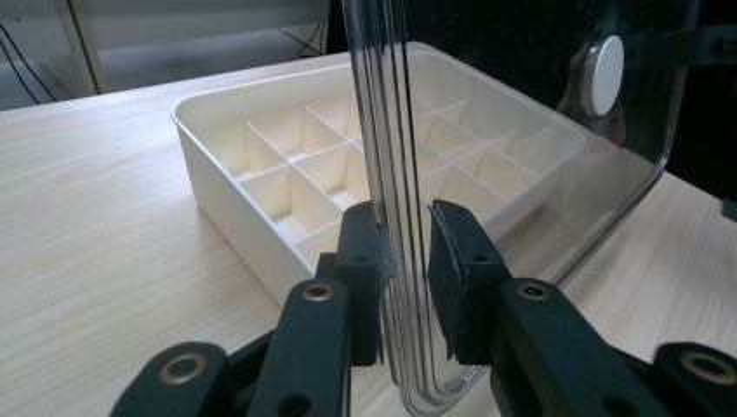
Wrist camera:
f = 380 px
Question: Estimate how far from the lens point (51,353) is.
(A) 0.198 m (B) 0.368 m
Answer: A

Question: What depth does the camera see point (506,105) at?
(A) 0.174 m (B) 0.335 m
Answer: A

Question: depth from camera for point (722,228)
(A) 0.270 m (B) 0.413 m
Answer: B

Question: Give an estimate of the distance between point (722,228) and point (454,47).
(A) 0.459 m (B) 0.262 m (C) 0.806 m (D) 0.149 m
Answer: A

